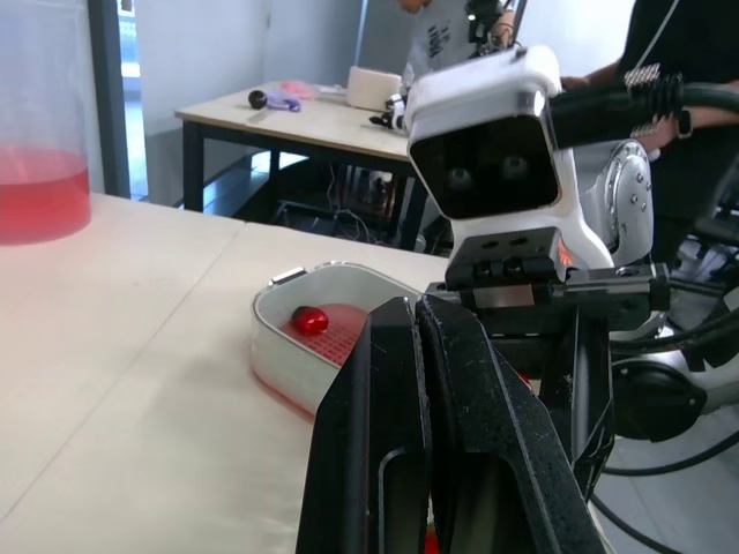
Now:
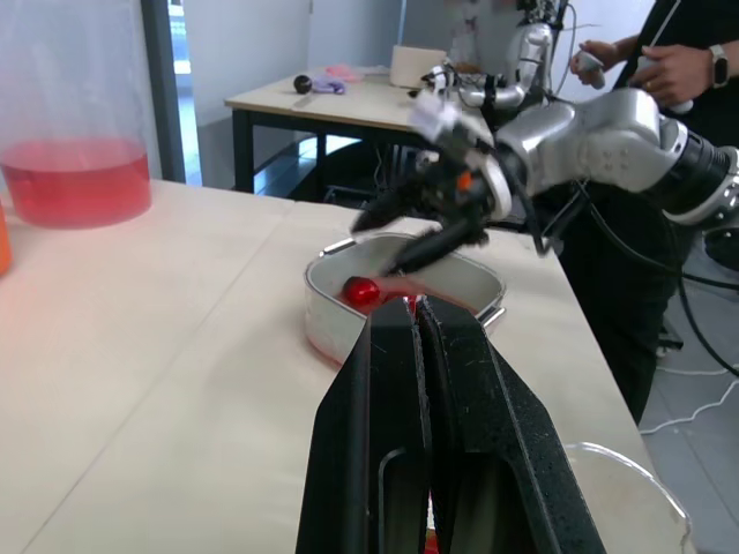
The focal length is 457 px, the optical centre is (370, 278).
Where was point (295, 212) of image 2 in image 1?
[244, 235]
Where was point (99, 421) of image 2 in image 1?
[21, 463]
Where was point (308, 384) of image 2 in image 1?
[252, 418]
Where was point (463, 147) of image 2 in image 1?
moved
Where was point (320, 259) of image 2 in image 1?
[268, 288]
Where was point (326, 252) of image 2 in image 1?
[275, 281]
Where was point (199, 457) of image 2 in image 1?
[132, 500]
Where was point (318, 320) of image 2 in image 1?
[264, 352]
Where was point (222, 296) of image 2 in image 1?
[164, 322]
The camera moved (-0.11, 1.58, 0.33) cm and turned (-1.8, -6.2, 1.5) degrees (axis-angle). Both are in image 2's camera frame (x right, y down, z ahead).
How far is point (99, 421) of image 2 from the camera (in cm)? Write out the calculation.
Same point in image 1: (21, 463)
Lens distortion: small
Without the rotation = (21, 463) rotated by (1.8, 6.2, -1.5) degrees = (101, 442)
Disparity in y = 442 - 421 = 21 px
Pixels from centre = 442 - 278 = 164 px
Depth = (focal length × move down - pixels from centre × move ahead) / disparity = (457 × 1.58 - 164 × 0.33) / 21 = (722.06 - 54.12) / 21 = 667.94 / 21 = 31.8 cm
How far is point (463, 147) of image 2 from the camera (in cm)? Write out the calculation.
Same point in image 1: it moved, so can't triangulate
Depth by eye ≈ 31.8 cm
